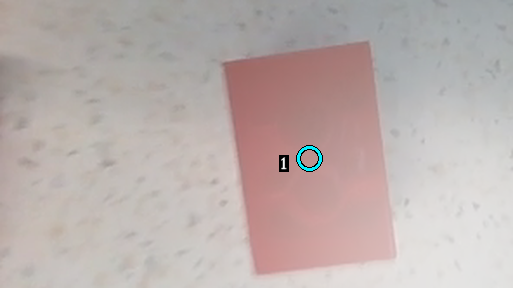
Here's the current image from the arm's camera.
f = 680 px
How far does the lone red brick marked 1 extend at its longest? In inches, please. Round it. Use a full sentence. The maximum extent of the lone red brick marked 1 is roughly 2in.
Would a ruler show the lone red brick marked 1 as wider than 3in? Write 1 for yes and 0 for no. 0
